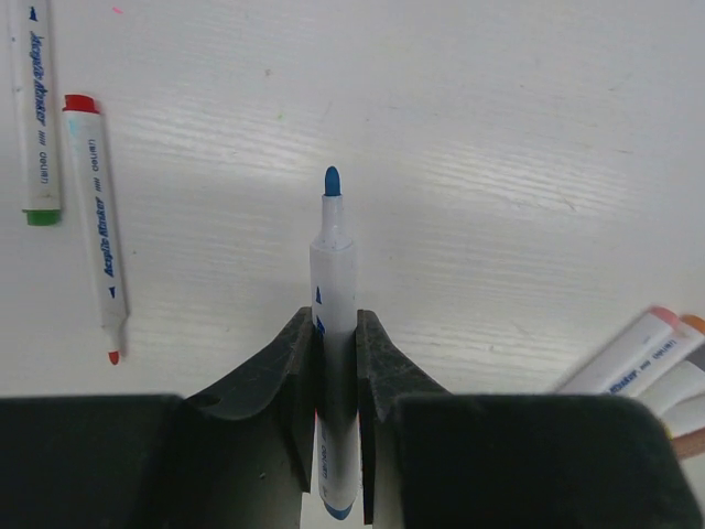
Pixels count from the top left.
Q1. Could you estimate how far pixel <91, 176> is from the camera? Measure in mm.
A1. 170 millimetres

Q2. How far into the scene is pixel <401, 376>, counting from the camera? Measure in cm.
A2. 8.8 centimetres

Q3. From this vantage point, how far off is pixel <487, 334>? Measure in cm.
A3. 20.2 centimetres

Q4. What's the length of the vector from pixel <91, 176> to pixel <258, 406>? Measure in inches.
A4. 5.8 inches

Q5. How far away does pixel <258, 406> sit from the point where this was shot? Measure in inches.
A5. 2.8 inches

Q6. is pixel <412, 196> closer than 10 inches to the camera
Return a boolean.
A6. true

